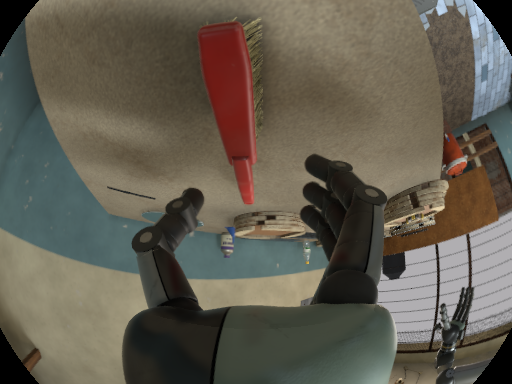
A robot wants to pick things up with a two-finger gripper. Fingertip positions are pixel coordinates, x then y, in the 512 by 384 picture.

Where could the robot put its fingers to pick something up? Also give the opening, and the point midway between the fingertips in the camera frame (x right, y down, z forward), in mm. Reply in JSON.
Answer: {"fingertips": [[218, 139], [265, 137]], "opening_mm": 55, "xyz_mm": [-17, -62, 196]}

